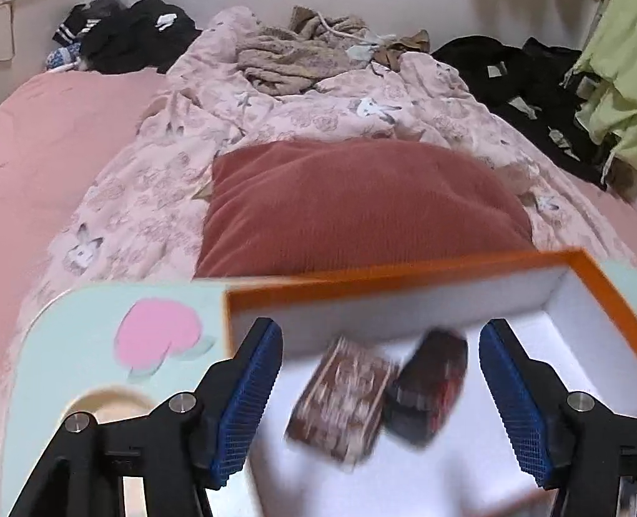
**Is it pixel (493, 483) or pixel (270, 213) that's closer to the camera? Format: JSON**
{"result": "pixel (493, 483)"}

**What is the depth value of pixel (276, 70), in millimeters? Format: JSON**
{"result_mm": 846}

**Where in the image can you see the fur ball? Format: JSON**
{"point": null}

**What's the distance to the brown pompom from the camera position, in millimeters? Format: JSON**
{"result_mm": null}

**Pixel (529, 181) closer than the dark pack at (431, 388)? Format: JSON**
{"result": false}

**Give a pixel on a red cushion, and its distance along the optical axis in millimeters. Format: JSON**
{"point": [361, 203], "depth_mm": 294}

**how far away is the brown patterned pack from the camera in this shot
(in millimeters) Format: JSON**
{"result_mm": 184}

